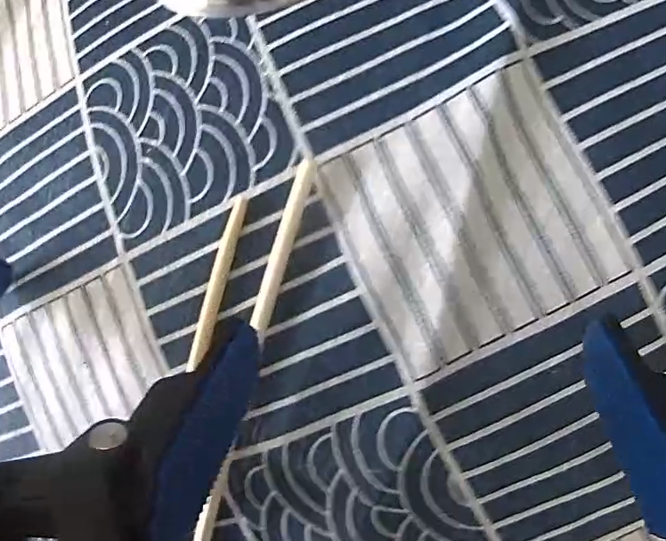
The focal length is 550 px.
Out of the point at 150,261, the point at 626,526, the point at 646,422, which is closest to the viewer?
the point at 646,422

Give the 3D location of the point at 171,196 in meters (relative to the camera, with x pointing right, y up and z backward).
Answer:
(-0.054, 0.023, -0.177)

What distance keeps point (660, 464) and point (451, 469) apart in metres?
0.086

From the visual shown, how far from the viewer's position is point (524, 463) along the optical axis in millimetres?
149

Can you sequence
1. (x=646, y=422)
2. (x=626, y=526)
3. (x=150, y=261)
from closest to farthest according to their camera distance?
(x=646, y=422) → (x=626, y=526) → (x=150, y=261)

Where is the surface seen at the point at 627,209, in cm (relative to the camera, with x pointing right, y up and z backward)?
(8.5, 1.6, -14.3)

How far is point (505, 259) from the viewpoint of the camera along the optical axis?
0.496 ft

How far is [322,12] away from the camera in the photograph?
0.546ft

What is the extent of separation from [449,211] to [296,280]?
0.164ft

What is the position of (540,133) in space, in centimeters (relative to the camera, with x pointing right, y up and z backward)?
(6.1, 3.9, -14.9)

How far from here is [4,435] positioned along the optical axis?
0.196 meters

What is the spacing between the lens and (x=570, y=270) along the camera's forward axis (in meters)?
0.147

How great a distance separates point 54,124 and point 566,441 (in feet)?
0.694

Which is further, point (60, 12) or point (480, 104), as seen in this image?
point (60, 12)

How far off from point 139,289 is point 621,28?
0.180 metres

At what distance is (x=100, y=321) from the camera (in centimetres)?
18.3

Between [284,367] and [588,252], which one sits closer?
[588,252]

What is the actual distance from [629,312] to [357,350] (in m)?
0.080

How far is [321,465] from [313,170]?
90 mm

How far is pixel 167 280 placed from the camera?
0.579ft

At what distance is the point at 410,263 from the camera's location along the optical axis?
15.7cm

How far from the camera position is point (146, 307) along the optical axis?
17.8 centimetres
